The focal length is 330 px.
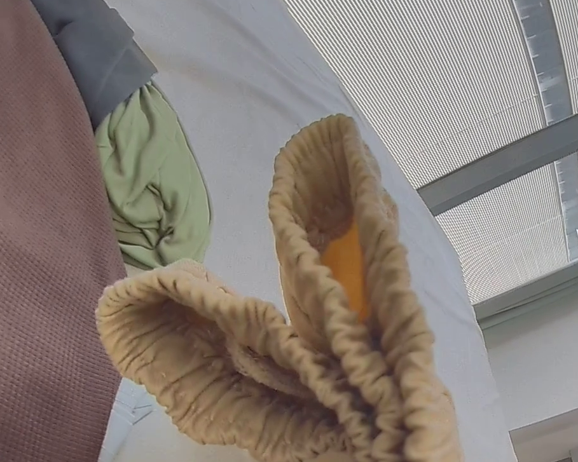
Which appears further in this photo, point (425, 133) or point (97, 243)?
point (425, 133)

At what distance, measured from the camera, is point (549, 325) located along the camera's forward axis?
1.60m

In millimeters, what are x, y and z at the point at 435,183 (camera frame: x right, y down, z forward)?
(692, -247, 1501)

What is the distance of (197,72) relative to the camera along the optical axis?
393 mm

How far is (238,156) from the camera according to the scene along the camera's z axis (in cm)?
39.1

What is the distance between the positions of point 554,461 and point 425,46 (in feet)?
9.19

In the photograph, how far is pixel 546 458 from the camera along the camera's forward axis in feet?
5.06

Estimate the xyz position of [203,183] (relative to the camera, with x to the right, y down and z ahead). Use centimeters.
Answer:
(-7.1, -3.9, 28.7)

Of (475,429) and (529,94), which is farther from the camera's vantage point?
(529,94)

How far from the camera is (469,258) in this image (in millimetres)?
1697

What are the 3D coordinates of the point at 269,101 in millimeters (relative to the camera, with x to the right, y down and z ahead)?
(-36, -200, 519)

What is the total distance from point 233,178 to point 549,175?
1.61 meters

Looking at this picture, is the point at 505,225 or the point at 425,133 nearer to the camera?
the point at 425,133

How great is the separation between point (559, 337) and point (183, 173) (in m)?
2.25

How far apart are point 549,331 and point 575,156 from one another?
1148mm

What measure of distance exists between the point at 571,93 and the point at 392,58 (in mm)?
851

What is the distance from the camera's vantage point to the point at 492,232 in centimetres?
155.5

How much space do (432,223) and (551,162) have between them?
0.67 meters

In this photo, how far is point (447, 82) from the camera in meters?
1.15

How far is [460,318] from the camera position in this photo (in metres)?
0.96

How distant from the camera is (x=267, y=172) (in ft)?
1.39

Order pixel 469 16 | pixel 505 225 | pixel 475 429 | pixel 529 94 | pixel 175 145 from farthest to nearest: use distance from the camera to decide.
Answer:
pixel 505 225, pixel 529 94, pixel 469 16, pixel 475 429, pixel 175 145

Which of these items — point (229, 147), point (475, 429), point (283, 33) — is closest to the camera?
point (229, 147)
